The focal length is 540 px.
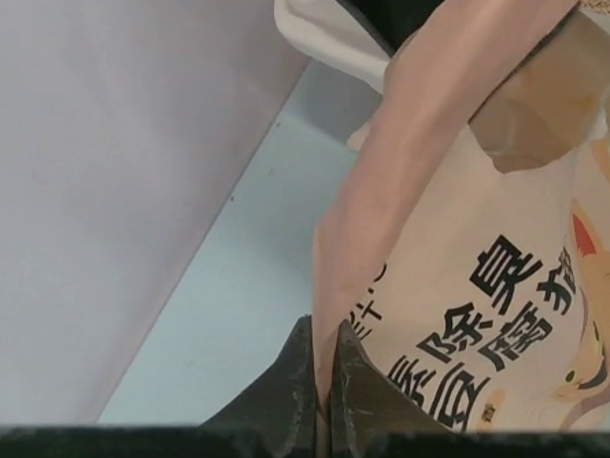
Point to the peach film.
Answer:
(505, 317)

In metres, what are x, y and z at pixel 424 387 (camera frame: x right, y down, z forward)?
(0.040, 0.053, 0.175)

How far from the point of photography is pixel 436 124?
136mm

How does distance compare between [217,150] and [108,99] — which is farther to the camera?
[217,150]

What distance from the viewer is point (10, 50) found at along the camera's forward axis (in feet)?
1.35

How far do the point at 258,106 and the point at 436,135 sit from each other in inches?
17.79

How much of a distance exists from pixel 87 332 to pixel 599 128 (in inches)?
20.21

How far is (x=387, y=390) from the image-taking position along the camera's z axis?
0.310 ft

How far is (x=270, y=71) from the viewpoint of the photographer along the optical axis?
560mm

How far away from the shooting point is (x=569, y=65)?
0.17 meters

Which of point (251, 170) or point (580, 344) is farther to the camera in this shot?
point (251, 170)

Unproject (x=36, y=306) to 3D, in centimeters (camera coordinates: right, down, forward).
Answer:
(-25.1, 7.3, 51.1)

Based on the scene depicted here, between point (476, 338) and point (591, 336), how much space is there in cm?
8.2

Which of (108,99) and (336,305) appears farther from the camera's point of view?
(108,99)

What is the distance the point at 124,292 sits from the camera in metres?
0.56

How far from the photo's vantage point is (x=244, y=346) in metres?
0.50

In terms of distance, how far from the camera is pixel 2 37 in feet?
1.33

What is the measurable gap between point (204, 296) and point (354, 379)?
18.56 inches
